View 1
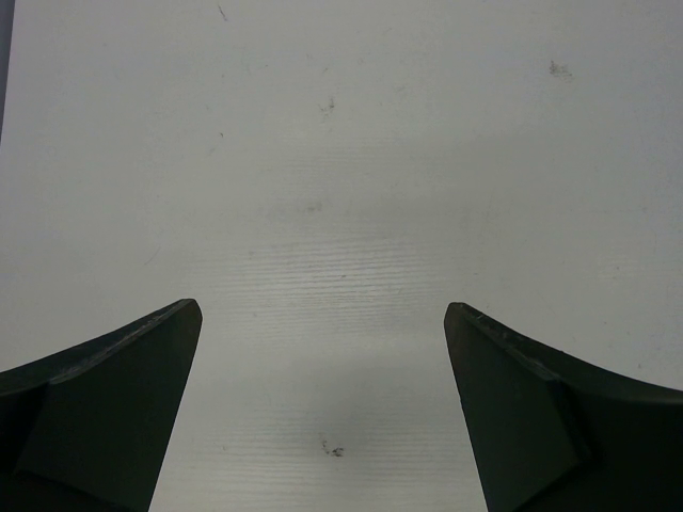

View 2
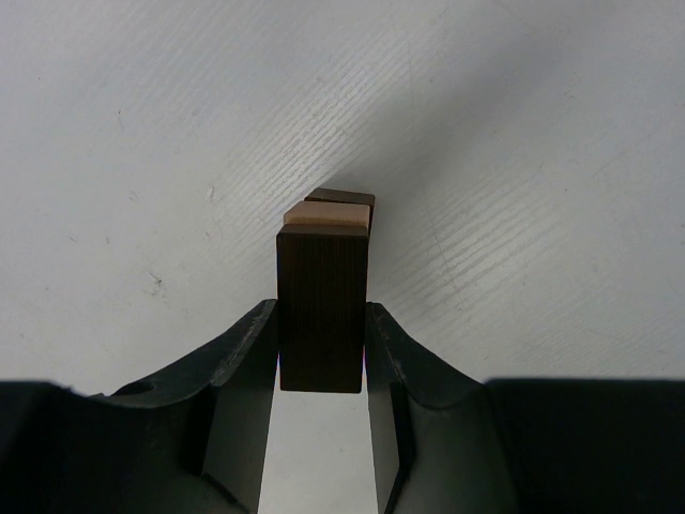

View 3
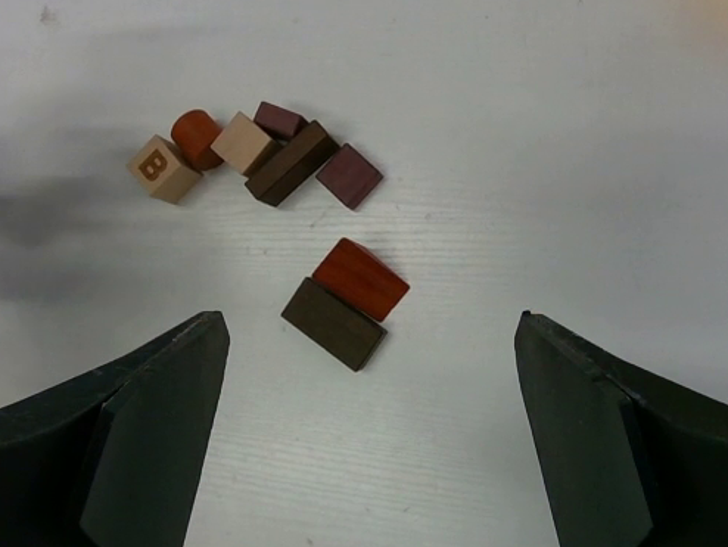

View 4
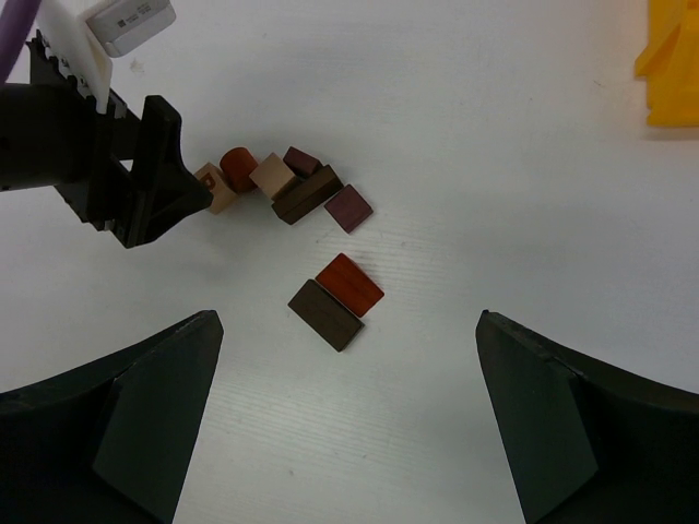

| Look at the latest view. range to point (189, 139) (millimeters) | 413 |
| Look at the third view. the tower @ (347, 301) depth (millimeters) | 348 |
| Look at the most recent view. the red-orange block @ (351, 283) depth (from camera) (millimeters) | 343 |
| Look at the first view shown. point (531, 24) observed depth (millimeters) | 355 |
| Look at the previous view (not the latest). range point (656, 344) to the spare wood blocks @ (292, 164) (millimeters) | 232 |
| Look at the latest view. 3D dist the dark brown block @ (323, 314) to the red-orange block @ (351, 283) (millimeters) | 35 |
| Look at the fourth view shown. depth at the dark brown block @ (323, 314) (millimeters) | 351 |
